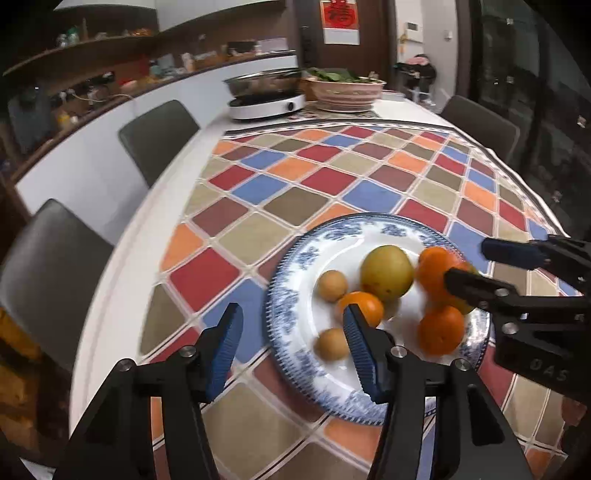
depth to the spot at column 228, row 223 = 29 cm
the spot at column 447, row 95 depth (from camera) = 123 cm
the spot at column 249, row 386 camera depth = 16 cm
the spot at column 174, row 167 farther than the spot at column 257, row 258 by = 21 cm
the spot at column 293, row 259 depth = 23 cm
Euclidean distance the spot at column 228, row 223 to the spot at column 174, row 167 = 31 cm
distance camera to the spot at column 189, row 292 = 23 cm
